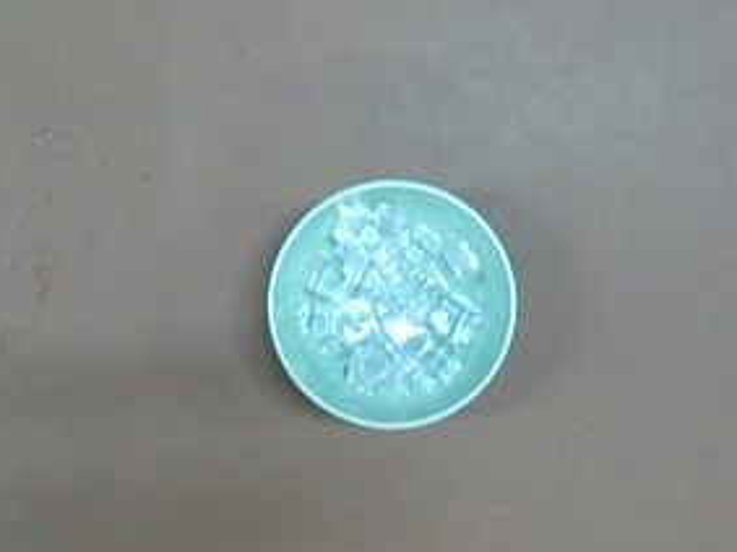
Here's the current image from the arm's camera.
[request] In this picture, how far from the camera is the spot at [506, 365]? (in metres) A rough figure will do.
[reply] 0.60 m
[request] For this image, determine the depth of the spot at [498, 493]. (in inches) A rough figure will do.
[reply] 24 in
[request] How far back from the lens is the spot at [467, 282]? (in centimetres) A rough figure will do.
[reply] 57 cm
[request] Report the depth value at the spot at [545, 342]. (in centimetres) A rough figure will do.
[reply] 60 cm
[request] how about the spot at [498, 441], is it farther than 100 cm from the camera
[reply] nope
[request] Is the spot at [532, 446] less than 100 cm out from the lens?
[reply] yep
